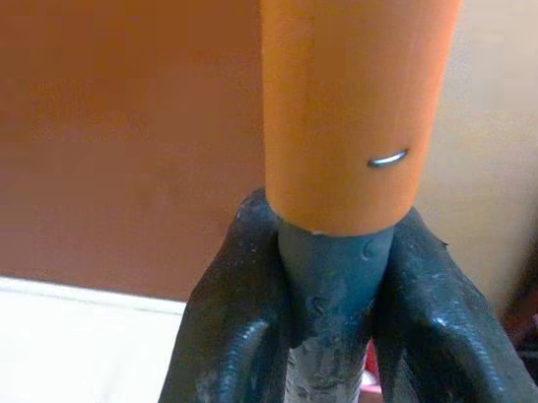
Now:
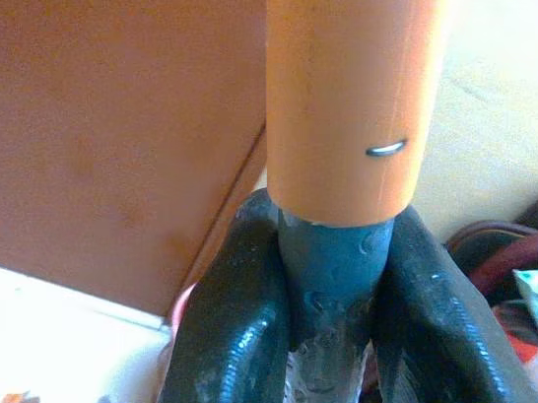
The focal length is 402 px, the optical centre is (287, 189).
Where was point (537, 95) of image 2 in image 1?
out of view
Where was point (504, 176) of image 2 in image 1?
out of view
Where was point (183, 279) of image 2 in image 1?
hidden
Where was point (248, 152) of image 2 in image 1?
hidden
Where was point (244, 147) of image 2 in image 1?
hidden
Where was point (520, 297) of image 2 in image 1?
out of view
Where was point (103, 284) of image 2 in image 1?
hidden
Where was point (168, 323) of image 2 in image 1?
hidden
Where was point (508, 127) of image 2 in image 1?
out of view
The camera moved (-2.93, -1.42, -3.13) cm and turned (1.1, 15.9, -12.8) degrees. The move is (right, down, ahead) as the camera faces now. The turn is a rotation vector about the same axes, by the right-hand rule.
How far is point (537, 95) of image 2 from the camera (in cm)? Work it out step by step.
Same point in image 1: out of view, so can't triangulate
Depth by eye ~ 71.3 cm
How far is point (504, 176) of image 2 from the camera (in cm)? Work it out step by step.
Same point in image 1: out of view, so can't triangulate
Depth by eye ~ 81.3 cm
